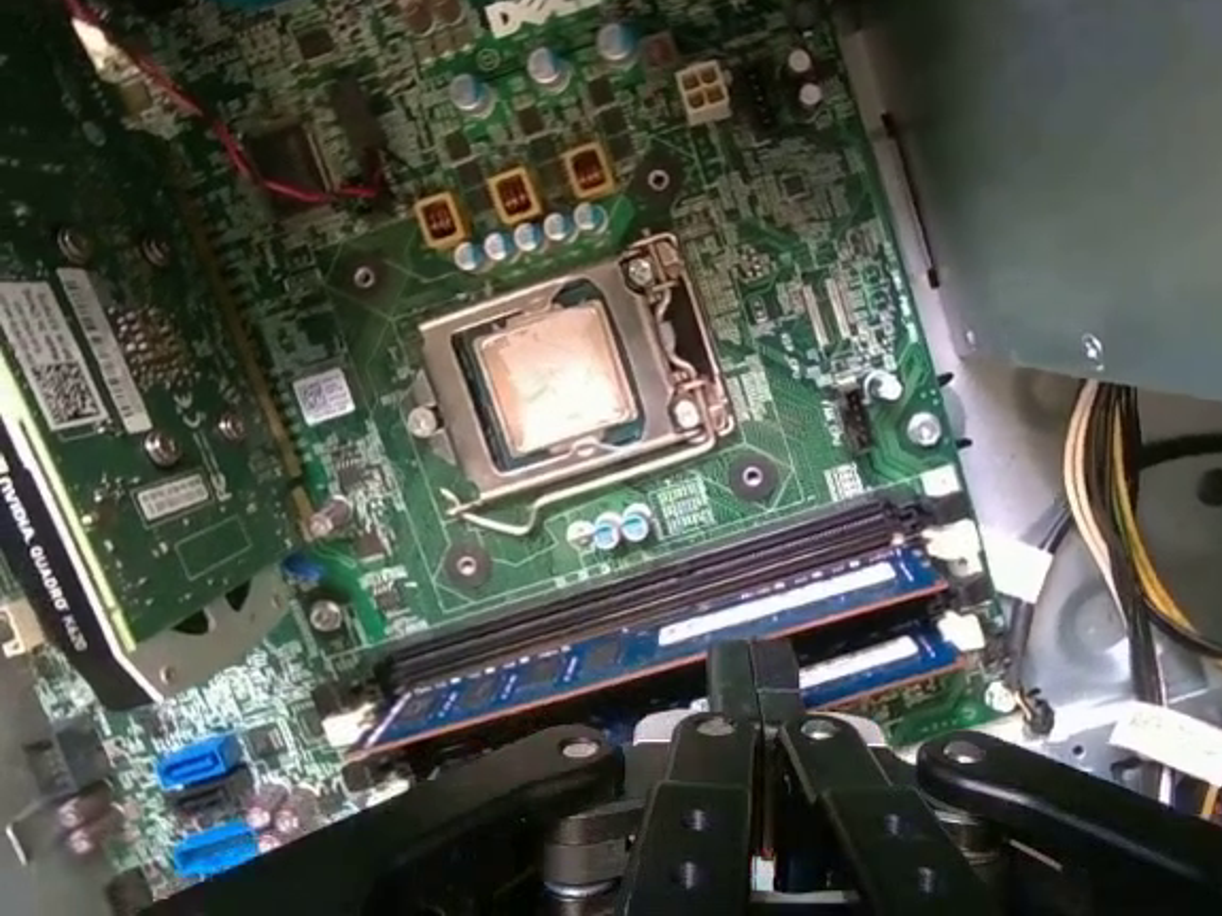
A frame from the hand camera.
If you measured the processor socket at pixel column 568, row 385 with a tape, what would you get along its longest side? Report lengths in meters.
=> 0.073 m.
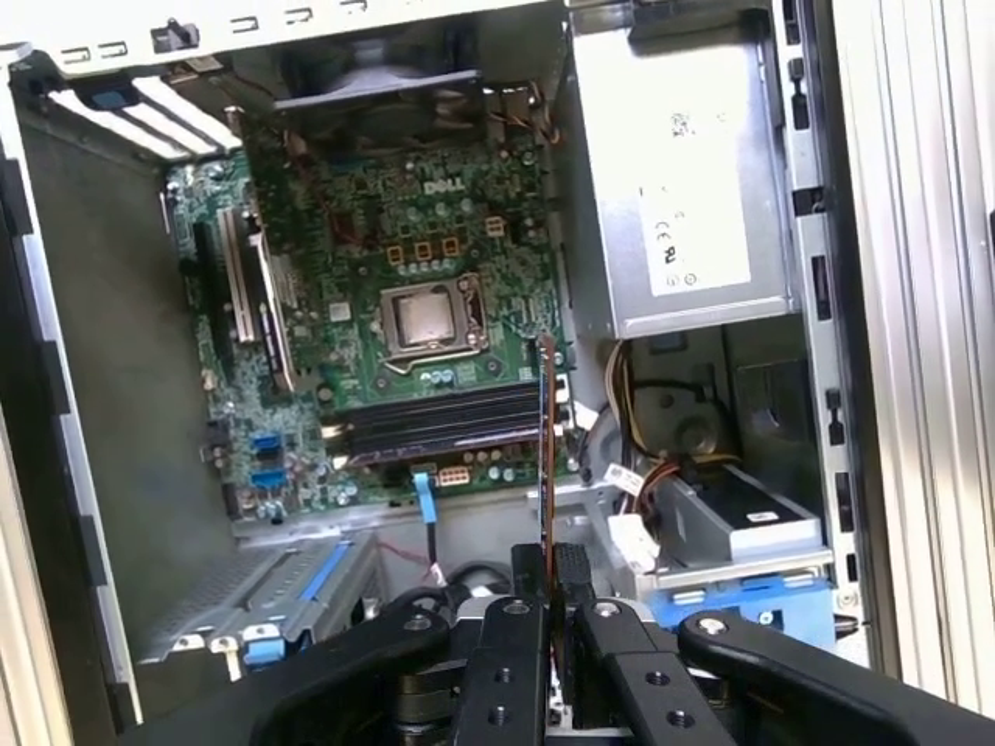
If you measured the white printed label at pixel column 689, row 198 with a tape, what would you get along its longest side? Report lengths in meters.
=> 0.074 m.
